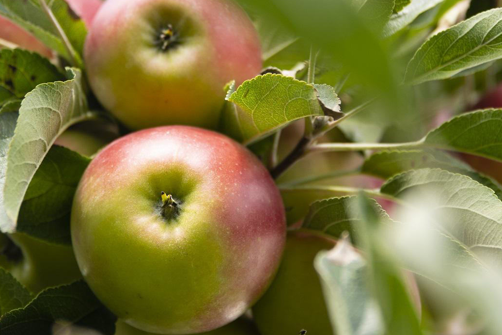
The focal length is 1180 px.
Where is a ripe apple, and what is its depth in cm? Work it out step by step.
Location: (177, 228)
Edges: (79, 188), (275, 266)
Apparent size = √((275 - 79)² + (266 - 188)²) = 211 px
True size ≈ 7.6 cm
Depth = focal length · true size / apparent size = 1180 · 7.6 / 211 = 42.5 cm
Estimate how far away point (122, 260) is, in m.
0.420
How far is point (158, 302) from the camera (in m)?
0.421
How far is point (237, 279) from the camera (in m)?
0.428
